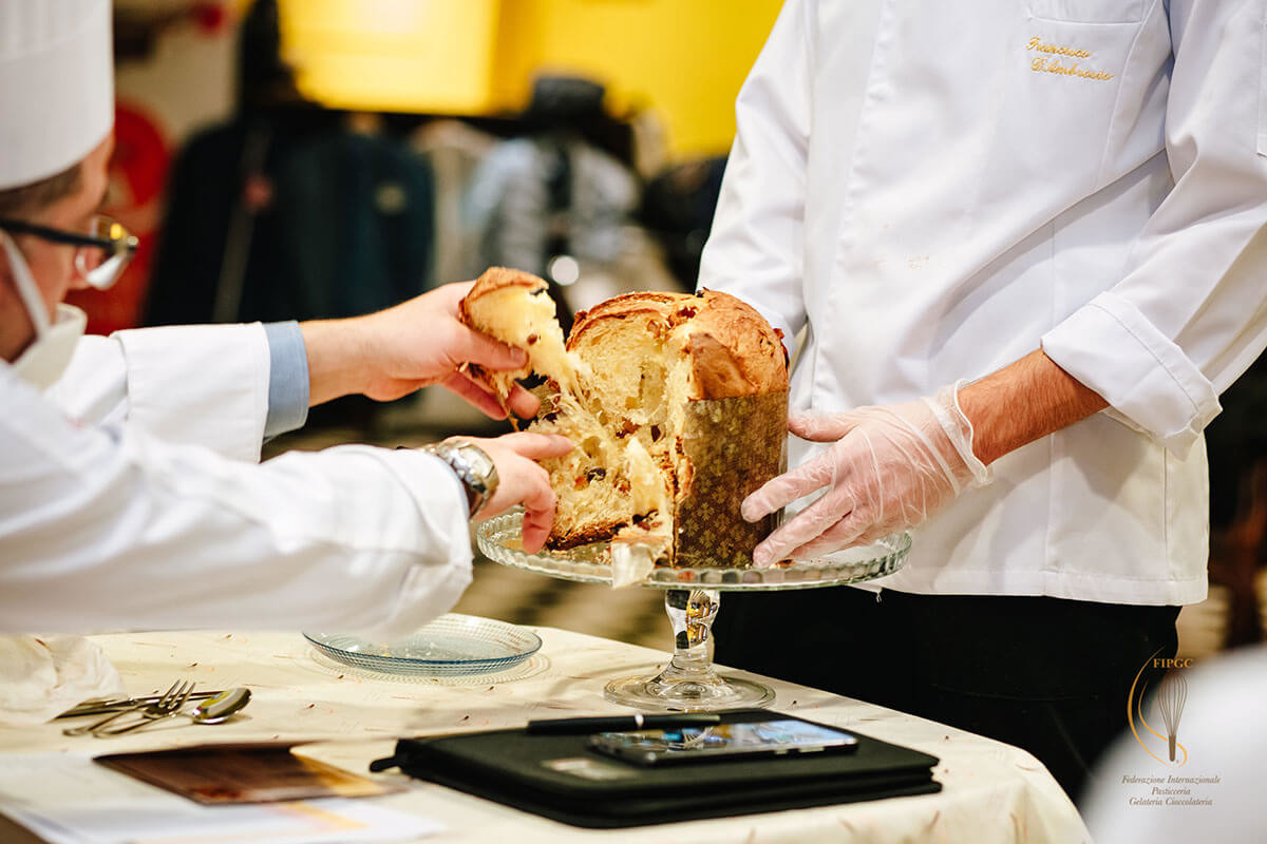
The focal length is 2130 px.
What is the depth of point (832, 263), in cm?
163.3
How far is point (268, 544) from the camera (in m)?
1.160
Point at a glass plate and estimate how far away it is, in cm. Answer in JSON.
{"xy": [711, 578], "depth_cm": 133.5}
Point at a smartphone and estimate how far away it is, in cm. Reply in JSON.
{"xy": [723, 742], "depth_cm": 124.6}
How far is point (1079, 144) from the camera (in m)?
1.532
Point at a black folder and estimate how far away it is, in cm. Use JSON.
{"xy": [655, 786], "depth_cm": 117.2}
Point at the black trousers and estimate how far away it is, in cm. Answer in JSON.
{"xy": [961, 659], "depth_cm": 155.8}
